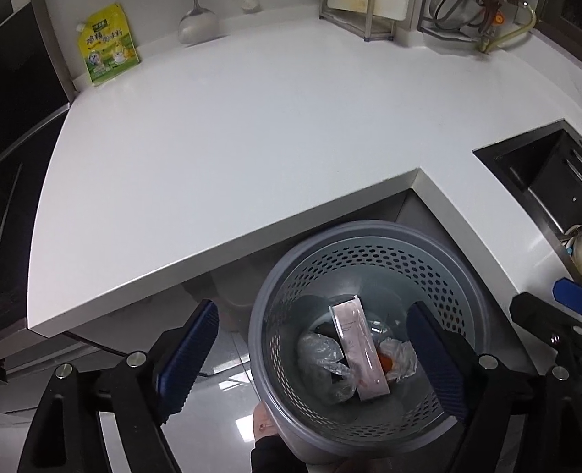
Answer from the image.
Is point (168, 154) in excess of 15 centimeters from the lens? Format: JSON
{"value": true}
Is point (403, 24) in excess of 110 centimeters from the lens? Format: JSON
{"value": false}
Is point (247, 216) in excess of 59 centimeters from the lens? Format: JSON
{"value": false}
